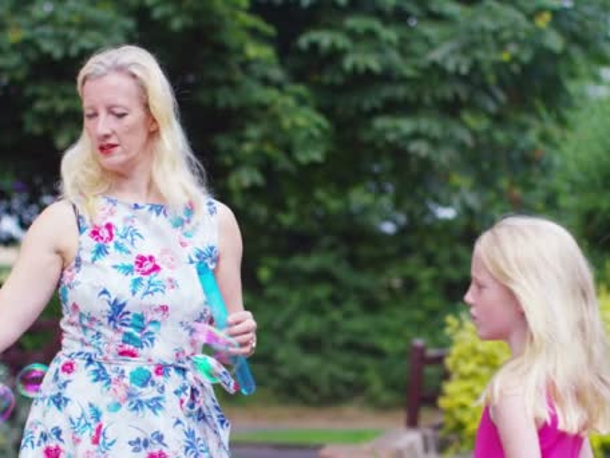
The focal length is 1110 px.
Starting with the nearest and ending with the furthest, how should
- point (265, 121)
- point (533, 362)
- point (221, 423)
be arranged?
1. point (533, 362)
2. point (221, 423)
3. point (265, 121)

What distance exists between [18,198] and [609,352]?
7.72 meters

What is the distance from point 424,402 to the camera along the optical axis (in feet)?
24.8

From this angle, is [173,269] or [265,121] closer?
[173,269]

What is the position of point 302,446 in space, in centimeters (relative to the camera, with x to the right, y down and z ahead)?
(-2, 193, 985)

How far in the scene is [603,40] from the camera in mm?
8734

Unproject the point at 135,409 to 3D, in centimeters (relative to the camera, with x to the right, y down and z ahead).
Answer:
(-39, 41, 256)

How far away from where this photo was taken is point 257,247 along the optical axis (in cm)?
1343

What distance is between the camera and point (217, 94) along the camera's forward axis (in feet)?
26.4

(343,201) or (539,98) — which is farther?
(343,201)

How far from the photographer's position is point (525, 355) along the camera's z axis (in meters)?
2.31

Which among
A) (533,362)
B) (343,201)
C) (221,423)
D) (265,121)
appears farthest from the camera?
(343,201)

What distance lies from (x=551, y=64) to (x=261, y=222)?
355 centimetres

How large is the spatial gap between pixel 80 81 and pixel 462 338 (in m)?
4.45

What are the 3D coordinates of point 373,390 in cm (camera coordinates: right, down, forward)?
(83, 194, 1334)

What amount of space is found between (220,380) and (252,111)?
5.62 metres

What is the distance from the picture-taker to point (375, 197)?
38.3 ft

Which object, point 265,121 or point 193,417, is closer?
point 193,417

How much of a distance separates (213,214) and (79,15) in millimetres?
5169

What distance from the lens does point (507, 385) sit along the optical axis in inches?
88.3

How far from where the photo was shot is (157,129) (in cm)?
273

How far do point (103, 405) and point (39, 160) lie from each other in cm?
674

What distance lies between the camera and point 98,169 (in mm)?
2673
